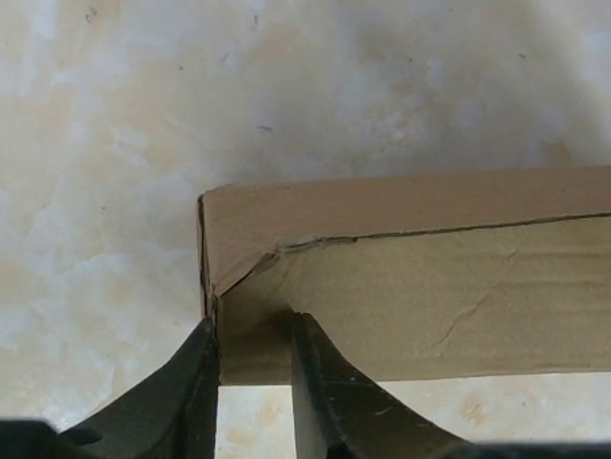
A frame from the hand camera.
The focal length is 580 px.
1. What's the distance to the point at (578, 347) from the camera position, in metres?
0.162 metres
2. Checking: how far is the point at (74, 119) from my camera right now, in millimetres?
230 millimetres
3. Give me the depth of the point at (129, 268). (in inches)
9.3 inches
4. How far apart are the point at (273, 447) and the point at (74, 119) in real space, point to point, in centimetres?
16.2 centimetres
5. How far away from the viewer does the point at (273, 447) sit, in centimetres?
24.8 centimetres
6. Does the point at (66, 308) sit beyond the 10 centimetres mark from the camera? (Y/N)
Y
